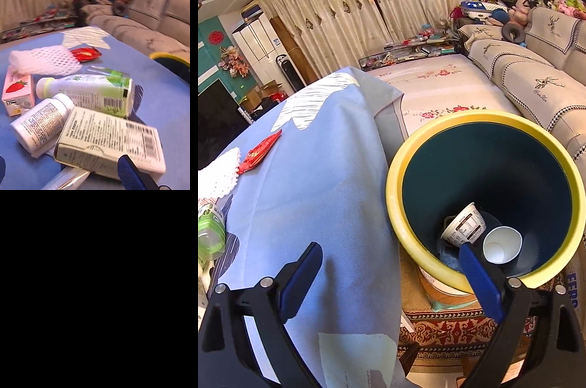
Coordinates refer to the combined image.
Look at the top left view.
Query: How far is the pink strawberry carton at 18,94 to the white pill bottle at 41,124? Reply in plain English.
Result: Close to 3.2 in.
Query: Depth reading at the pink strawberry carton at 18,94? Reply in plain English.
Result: 8.9 in from the camera.
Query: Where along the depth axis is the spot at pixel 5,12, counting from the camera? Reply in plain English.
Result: It's roughly 85.1 in from the lens.
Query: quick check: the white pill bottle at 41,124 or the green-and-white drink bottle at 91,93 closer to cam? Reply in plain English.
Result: Going with the white pill bottle.
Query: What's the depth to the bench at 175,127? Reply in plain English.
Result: Approximately 9.8 in.
